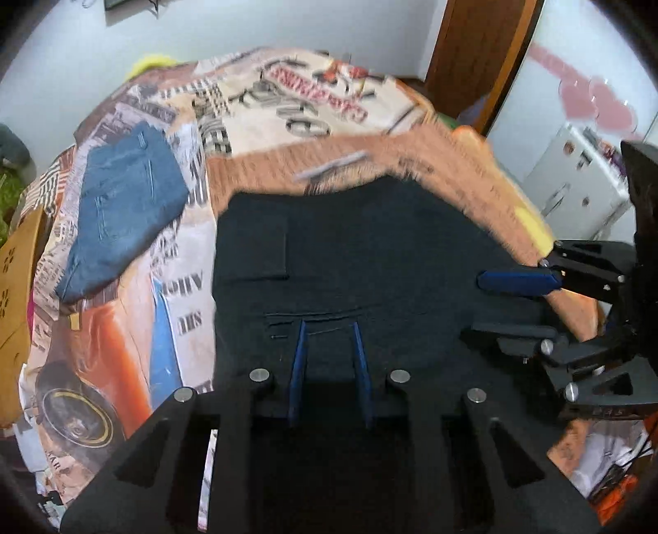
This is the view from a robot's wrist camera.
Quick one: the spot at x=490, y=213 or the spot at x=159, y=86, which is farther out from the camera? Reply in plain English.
Checking the spot at x=159, y=86 against the spot at x=490, y=213, the farther from the camera turns out to be the spot at x=159, y=86.
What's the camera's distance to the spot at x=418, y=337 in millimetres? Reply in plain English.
In camera coordinates, the spot at x=418, y=337 has a depth of 143 millimetres.
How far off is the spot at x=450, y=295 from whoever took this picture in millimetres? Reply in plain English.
From the viewpoint of this photo, the spot at x=450, y=295 is 160 millimetres away.
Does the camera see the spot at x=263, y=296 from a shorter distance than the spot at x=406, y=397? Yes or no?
No
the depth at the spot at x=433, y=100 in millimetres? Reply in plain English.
From the viewpoint of this photo, the spot at x=433, y=100 is 1657 millimetres away.
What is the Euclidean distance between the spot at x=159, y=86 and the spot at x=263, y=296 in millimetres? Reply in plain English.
Measured point to point, the spot at x=159, y=86 and the spot at x=263, y=296 are 613 millimetres apart.
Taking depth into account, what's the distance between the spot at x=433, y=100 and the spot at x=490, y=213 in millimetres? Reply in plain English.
Straight-line distance, the spot at x=433, y=100 to the spot at x=490, y=213: 1980 millimetres.
